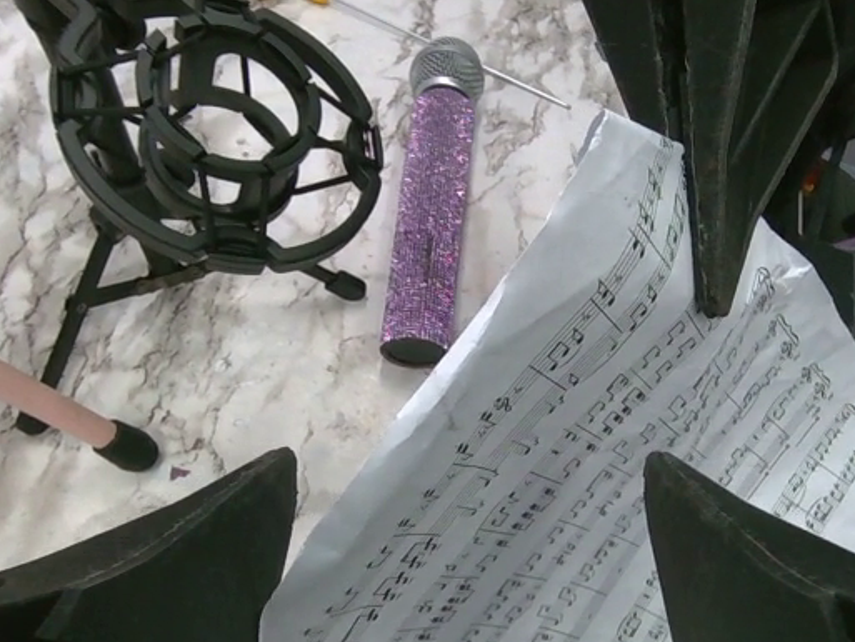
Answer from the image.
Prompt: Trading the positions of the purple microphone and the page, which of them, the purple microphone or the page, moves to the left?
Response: The page.

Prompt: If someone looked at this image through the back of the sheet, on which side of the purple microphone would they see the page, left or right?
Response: Left.

